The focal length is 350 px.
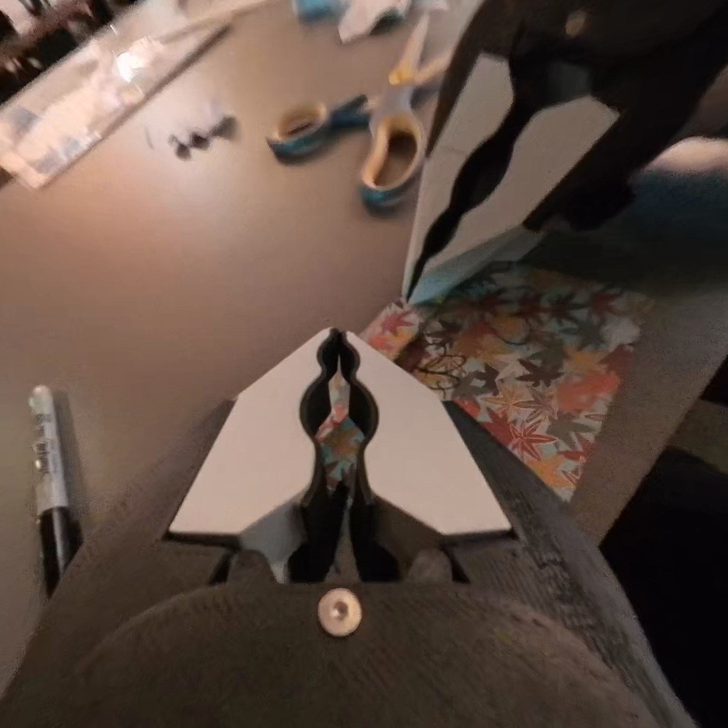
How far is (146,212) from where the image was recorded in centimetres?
28.2

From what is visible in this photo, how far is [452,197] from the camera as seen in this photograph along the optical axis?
0.528ft

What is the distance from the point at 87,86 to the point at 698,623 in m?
0.744

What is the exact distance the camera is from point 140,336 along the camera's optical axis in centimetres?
22.4

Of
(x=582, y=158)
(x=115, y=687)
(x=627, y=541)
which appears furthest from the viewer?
(x=627, y=541)

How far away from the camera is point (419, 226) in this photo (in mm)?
172

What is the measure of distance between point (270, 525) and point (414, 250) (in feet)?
0.481

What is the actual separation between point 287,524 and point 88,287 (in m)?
0.286

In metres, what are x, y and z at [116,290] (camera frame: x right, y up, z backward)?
(-0.182, 0.053, -0.248)

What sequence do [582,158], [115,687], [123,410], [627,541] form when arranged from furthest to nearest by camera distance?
[627,541], [123,410], [582,158], [115,687]

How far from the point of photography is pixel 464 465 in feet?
0.258

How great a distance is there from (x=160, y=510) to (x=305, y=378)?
1.99 inches

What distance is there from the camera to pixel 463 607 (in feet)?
0.166

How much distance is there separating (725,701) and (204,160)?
1.604 feet

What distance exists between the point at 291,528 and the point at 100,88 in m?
0.567

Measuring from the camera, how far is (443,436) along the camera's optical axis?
8.6 cm

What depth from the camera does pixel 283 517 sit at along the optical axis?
6.6cm

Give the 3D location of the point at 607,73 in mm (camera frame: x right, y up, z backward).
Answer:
(80, 96, -125)

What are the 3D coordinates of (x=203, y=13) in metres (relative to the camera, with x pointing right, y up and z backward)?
(-0.195, 0.419, -0.424)

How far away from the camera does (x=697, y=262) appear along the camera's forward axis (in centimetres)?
17.4

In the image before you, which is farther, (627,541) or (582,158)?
(627,541)

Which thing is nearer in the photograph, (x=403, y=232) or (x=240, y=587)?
(x=240, y=587)
